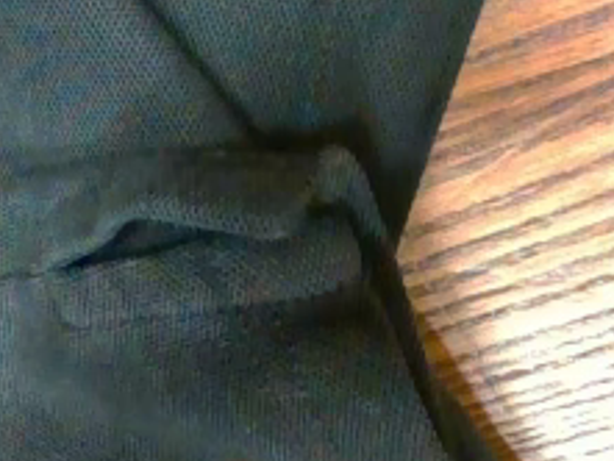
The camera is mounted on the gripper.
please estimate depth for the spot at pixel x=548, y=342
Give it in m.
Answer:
~0.150 m
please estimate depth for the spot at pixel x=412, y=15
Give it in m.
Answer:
~0.136 m
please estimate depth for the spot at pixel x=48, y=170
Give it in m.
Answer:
~0.143 m
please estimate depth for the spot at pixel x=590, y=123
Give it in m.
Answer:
~0.139 m
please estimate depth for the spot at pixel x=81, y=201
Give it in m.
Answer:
~0.141 m
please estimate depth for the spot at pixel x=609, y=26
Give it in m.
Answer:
~0.135 m
